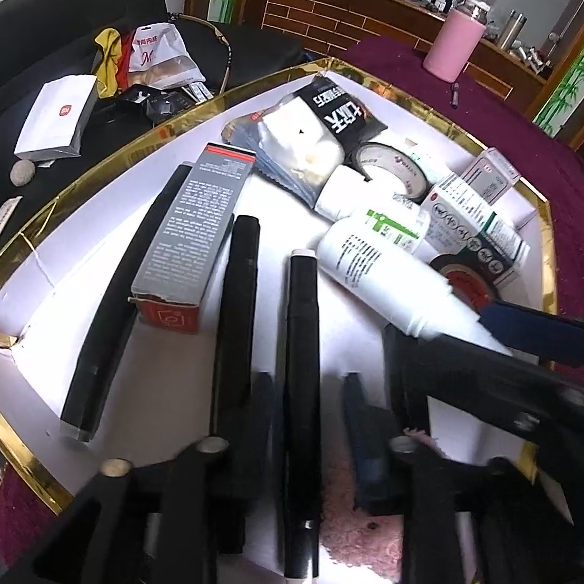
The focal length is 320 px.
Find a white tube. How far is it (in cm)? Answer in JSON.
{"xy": [399, 287], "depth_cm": 13.3}
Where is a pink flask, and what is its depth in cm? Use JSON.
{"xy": [443, 52], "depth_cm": 40.0}
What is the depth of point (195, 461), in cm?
6.6
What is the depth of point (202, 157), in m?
0.143
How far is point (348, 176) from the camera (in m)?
0.165
